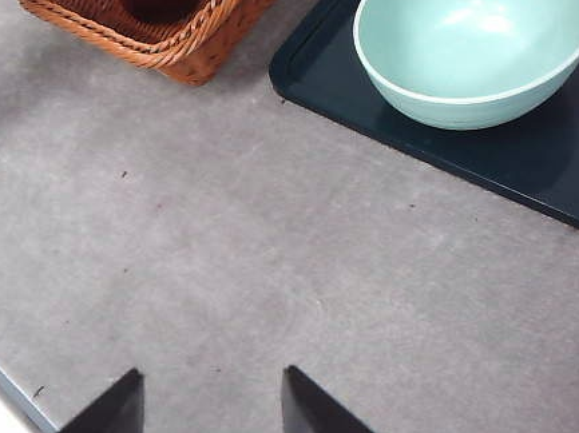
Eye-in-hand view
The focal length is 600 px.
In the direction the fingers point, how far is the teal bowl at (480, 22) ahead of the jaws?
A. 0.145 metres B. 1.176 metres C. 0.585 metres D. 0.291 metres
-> D
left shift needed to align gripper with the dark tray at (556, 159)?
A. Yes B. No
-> B
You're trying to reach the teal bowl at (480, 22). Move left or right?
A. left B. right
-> B
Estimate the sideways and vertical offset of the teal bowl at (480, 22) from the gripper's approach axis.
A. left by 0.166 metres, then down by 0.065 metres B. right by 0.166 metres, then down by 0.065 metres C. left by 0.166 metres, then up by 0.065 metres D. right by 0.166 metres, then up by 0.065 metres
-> D
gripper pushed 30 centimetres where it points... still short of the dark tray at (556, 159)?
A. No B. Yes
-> A
